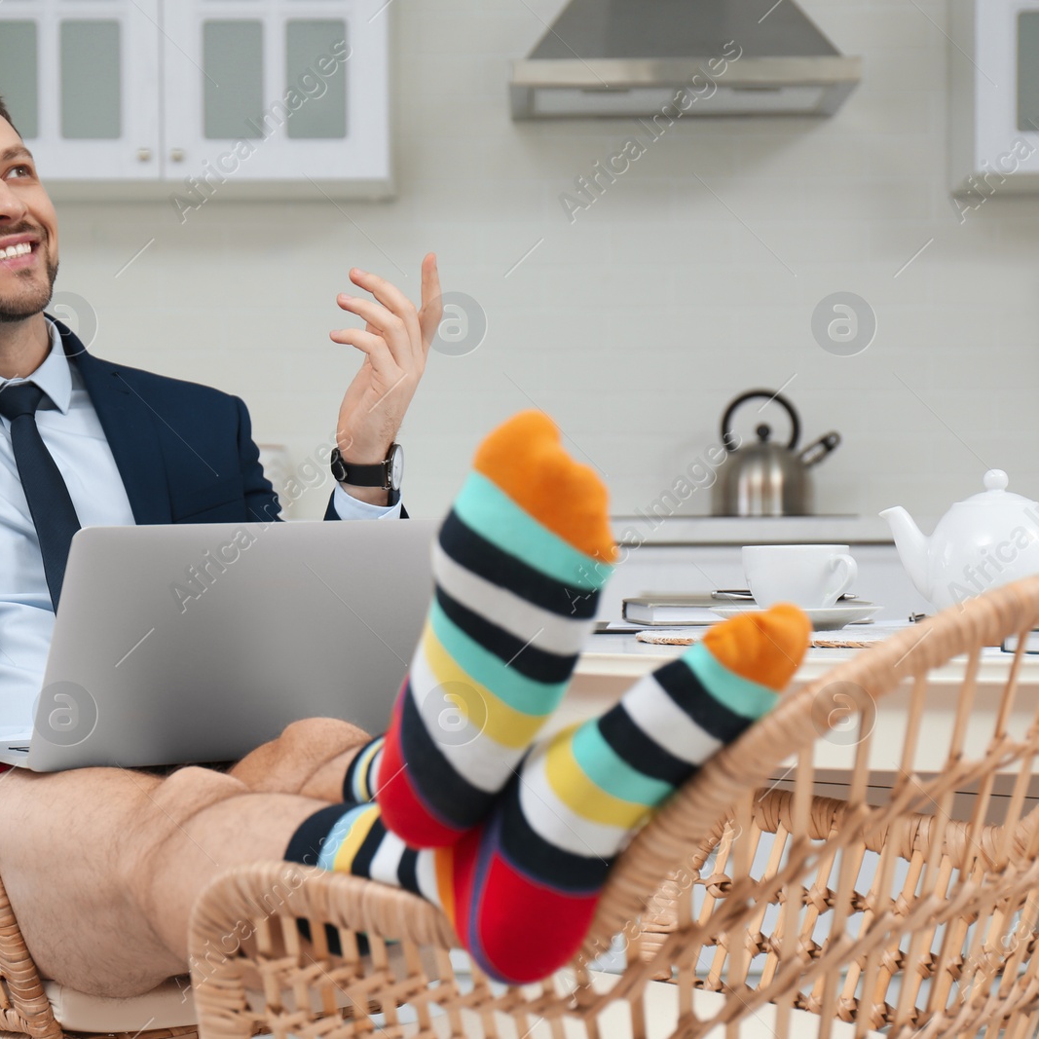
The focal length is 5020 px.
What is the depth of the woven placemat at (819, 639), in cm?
530.0
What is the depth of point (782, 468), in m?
8.50
